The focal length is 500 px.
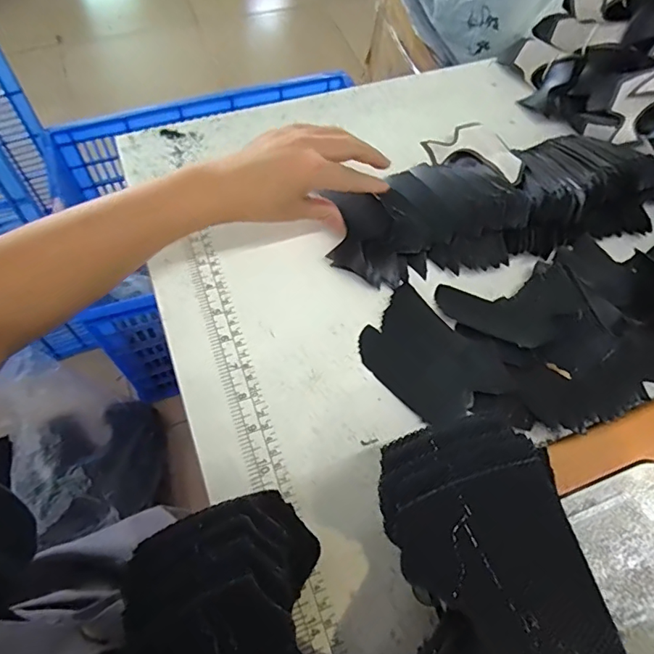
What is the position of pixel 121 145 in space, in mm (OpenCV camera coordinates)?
(-198, -175, 479)

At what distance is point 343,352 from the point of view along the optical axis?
1.269 ft

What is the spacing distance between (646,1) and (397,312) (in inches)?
13.85

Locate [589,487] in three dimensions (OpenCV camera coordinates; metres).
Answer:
(0.174, 0.107, 0.330)

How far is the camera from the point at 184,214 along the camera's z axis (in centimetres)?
35.3

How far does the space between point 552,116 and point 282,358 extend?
0.38m

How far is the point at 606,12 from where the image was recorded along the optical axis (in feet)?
1.49

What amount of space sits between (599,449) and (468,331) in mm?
123

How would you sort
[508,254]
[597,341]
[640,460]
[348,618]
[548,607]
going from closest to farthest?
[548,607] < [348,618] < [640,460] < [597,341] < [508,254]

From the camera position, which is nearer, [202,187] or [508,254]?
[202,187]

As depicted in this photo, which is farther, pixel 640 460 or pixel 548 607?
pixel 640 460

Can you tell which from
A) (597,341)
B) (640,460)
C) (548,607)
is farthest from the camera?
(597,341)

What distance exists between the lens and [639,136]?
1.457ft

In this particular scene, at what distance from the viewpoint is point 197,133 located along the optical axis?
0.49 metres

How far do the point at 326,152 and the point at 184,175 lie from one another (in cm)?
10.5

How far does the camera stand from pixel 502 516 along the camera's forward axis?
250 mm

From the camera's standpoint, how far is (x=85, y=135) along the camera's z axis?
97.9 cm

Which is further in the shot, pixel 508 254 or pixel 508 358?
pixel 508 254

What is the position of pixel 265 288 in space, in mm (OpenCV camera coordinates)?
(-51, -32, 413)

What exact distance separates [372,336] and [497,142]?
227mm

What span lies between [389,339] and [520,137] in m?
0.27

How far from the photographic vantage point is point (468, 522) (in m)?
0.26

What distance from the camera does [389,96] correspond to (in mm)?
530
